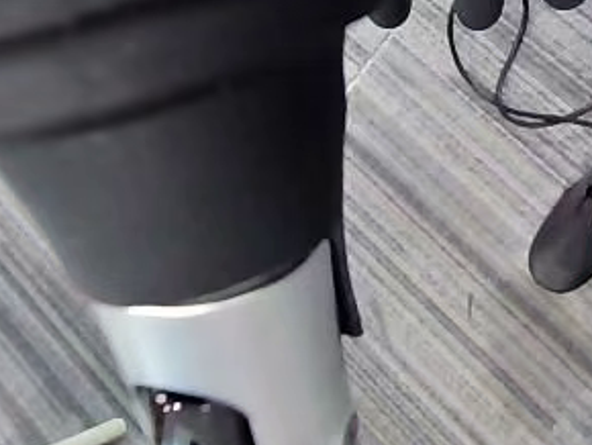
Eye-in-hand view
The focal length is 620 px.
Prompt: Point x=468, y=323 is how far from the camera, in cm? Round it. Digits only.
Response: 63

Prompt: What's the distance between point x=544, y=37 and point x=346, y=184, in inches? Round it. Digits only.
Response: 10

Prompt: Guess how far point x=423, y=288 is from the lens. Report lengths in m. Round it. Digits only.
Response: 0.65

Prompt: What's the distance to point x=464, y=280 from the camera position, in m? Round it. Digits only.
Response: 0.63

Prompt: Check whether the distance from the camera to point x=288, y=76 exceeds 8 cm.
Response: No

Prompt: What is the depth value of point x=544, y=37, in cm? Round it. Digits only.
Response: 57

